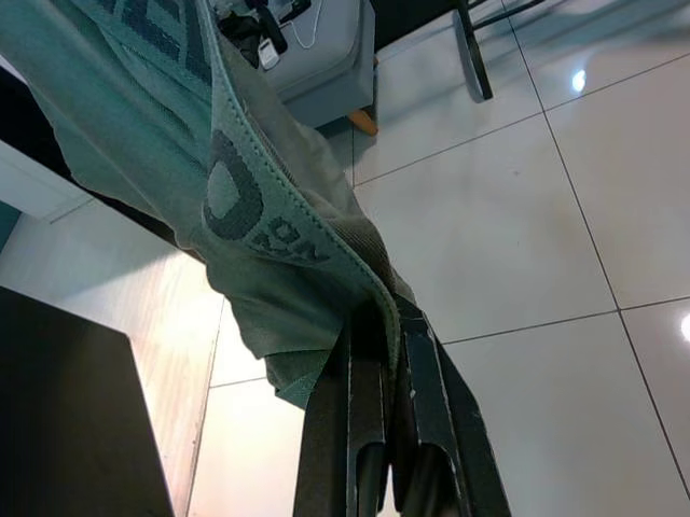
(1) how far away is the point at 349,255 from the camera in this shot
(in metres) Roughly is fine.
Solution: ~0.08 m
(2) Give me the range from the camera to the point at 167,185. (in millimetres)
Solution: ~128 mm
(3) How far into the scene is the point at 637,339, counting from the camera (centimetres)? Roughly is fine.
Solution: ~78 cm
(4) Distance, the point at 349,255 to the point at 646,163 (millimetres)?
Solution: ~1037 mm
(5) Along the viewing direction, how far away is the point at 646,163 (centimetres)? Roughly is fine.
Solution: ~89 cm
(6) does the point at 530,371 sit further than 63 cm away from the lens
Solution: yes
